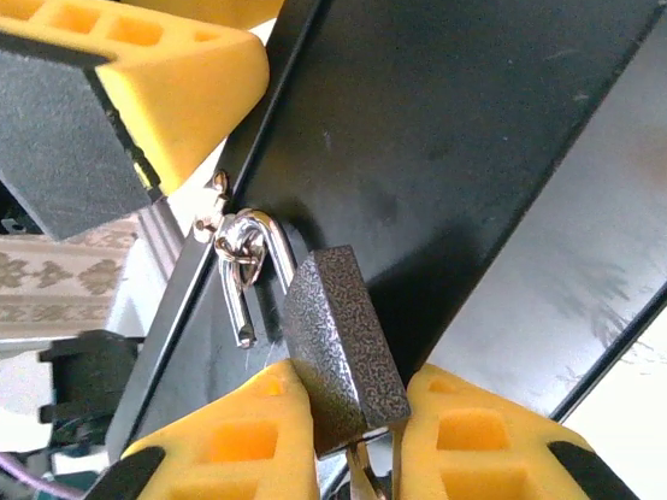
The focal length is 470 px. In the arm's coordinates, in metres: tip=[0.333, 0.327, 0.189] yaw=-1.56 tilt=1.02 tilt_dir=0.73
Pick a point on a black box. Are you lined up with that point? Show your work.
Black box: pixel (478, 103)
Where the gripper would land if it went straight down: (635, 353)
Offset right in the image ≈ 0.036 m, ignoring height (the point only appears left of the landing spot because of the viewpoint)
Offset up in the image ≈ 0.047 m
Image right, in the arm's axes = (cos(yaw), sin(yaw)) = (cos(-1.56), sin(-1.56)) = (0.011, -1.000)
Image up, in the arm's axes = (-sin(yaw), cos(yaw)) = (1.000, 0.011)
Move = offset right * image right + offset up * image up = 0.036 * (0.011, -1.000) + 0.047 * (1.000, 0.011) = (0.047, -0.035) m
Goal = tip + move = (0.333, 0.327) + (0.047, -0.035) = (0.380, 0.292) m
Distance to move = sqrt(0.047^2 + (-0.035)^2) = 0.059 m
Lined up (within 0.02 m)? 0.059 >= 0.02, so no
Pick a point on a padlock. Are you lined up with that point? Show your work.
Padlock: pixel (343, 343)
Where the gripper would land if it went straight down: (635, 353)
Offset right in the image ≈ 0.015 m, ignoring height (the point only appears left of the landing spot because of the viewpoint)
Offset up in the image ≈ 0.009 m
Image right, in the arm's axes = (cos(yaw), sin(yaw)) = (cos(-1.56), sin(-1.56)) = (0.011, -1.000)
Image up, in the arm's axes = (-sin(yaw), cos(yaw)) = (1.000, 0.011)
Move = offset right * image right + offset up * image up = 0.015 * (0.011, -1.000) + 0.009 * (1.000, 0.011) = (0.009, -0.015) m
Goal = tip + move = (0.333, 0.327) + (0.009, -0.015) = (0.342, 0.312) m
Distance to move = sqrt(0.009^2 + (-0.015)^2) = 0.017 m
Lined up (within 0.02 m)? 0.017 < 0.02, so yes
